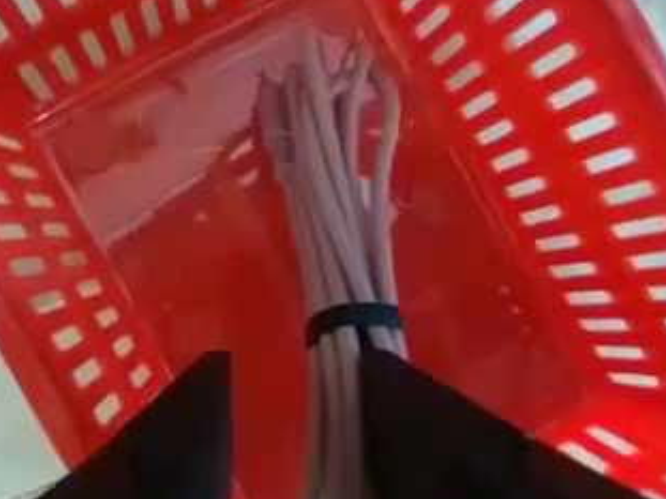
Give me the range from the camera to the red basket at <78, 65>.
Close to 0.140 m.
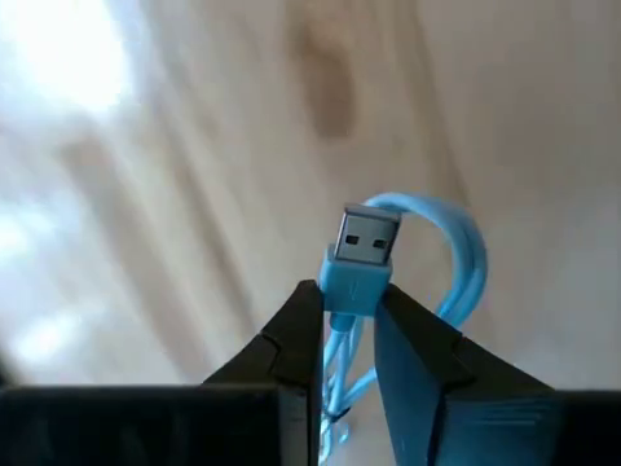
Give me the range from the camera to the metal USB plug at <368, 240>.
Close to 0.091 m.
